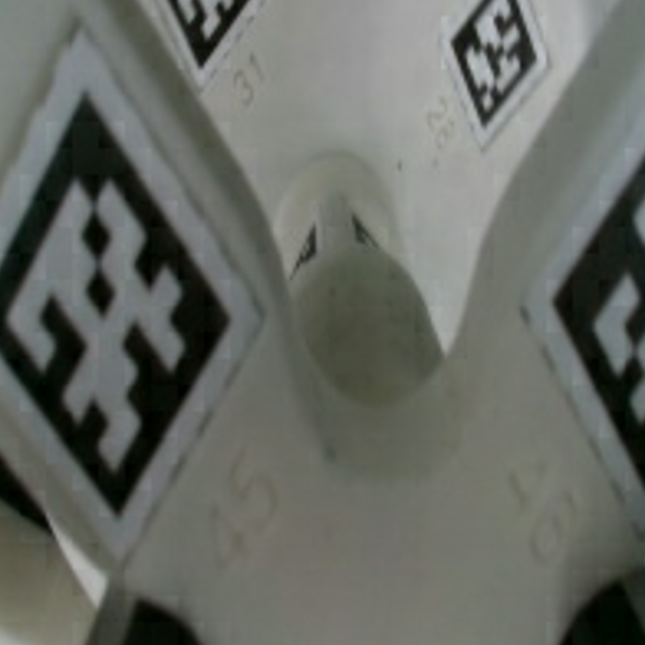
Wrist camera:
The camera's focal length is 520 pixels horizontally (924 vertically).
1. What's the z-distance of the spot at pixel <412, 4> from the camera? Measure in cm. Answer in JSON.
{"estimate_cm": 15.5}
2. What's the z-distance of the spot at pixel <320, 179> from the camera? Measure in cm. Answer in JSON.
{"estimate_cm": 15.8}
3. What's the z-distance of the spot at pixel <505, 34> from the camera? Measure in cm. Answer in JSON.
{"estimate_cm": 15.8}
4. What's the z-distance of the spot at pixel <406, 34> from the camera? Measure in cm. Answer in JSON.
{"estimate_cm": 15.7}
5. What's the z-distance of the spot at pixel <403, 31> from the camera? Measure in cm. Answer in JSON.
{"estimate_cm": 15.7}
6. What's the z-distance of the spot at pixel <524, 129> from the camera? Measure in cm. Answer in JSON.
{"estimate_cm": 16.5}
